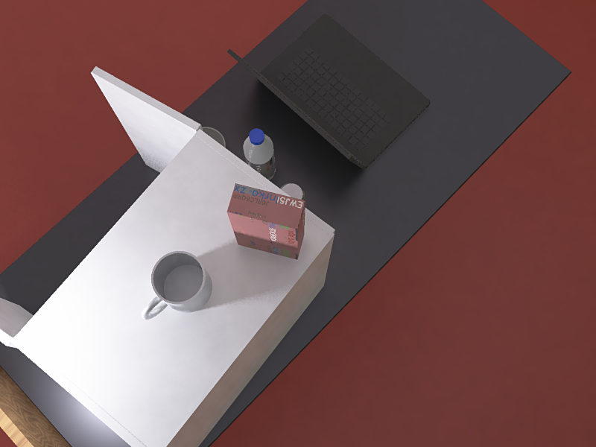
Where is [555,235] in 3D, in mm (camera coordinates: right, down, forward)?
(925, 44, 2432)

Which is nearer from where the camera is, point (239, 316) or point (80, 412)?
point (239, 316)

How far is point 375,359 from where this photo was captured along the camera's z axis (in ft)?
7.585

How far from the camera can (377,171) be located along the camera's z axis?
1508 millimetres

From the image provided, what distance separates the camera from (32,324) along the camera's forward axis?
99.1cm

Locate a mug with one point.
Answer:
(179, 284)

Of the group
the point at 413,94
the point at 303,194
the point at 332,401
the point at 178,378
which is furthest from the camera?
the point at 332,401

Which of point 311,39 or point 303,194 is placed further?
point 311,39

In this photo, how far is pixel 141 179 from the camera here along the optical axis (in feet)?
4.929

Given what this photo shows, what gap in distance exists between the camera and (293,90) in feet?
5.078

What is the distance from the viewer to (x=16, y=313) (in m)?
1.274

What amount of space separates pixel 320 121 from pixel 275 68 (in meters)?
0.168

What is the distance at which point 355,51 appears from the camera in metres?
1.577

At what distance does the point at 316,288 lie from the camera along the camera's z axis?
1347mm

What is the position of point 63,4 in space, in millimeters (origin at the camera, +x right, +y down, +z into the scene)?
(-932, -872, 2690)

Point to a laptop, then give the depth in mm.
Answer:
(342, 90), 1548 mm

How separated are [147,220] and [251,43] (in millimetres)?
1755

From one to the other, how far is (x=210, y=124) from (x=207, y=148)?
487 mm

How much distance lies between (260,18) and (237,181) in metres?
1.786
